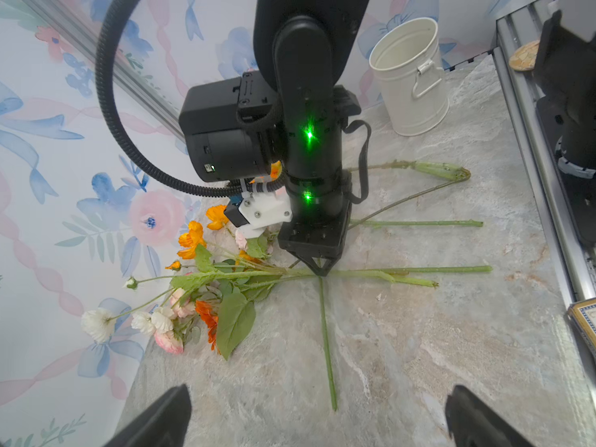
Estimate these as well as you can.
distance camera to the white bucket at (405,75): 37 centimetres
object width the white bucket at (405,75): 9 centimetres
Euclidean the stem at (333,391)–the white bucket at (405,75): 40 centimetres
